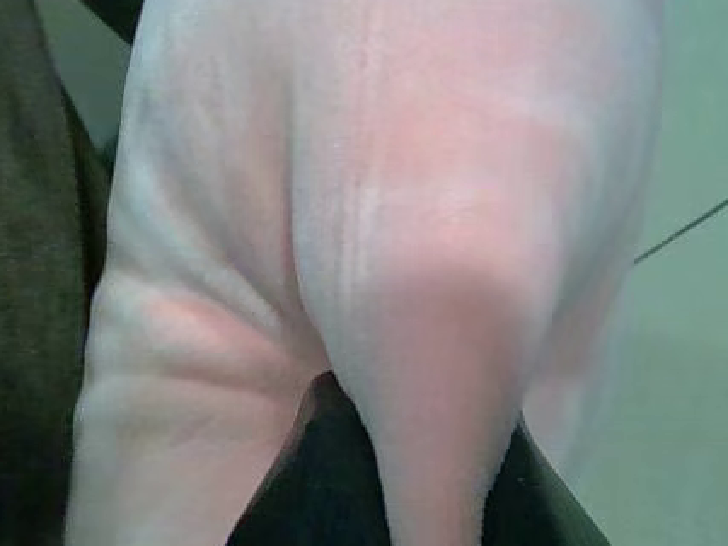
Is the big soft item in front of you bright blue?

No, it's pale pinkish white.

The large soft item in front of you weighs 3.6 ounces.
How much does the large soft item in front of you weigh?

The large soft item weighs 3.6 ounces.

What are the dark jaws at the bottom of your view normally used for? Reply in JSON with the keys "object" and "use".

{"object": "gripper jaws", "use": "grasping and holding things"}

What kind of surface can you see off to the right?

A smooth, pale greenish floor

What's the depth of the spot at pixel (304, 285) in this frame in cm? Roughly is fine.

8

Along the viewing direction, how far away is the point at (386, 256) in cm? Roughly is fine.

7

